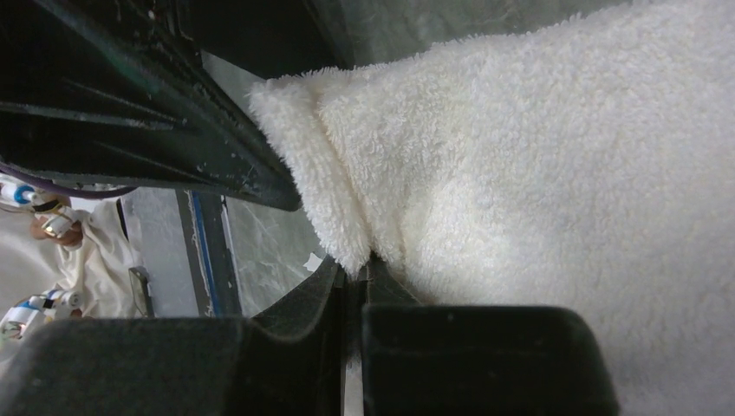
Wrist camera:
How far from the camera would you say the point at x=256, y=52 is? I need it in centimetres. 14.3 cm.
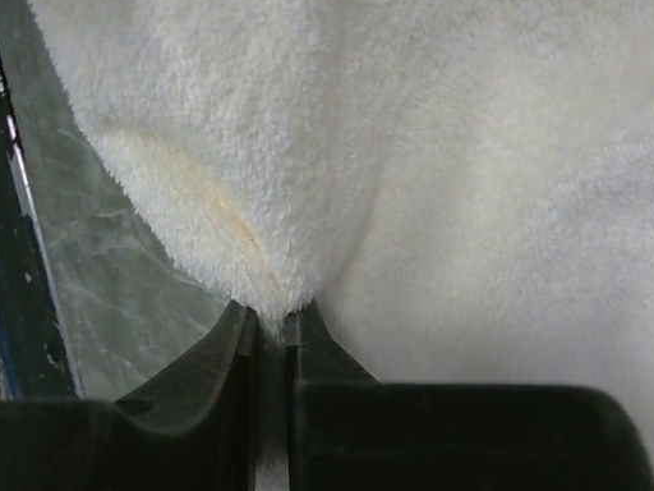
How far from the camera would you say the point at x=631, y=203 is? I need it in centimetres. 11.6 cm.
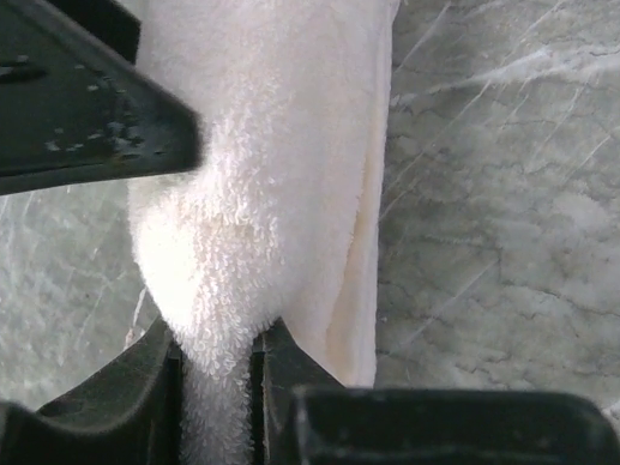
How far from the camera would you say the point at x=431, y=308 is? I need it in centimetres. 15.3 cm.
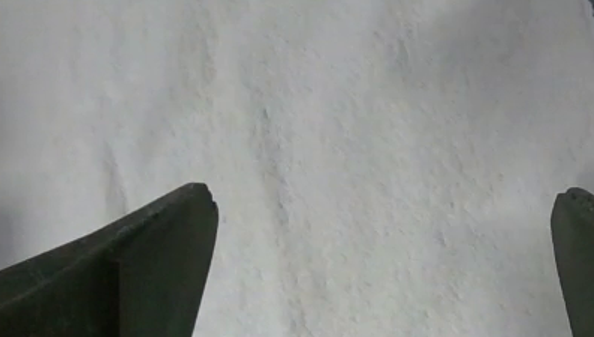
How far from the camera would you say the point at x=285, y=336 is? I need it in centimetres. 24.2 cm.
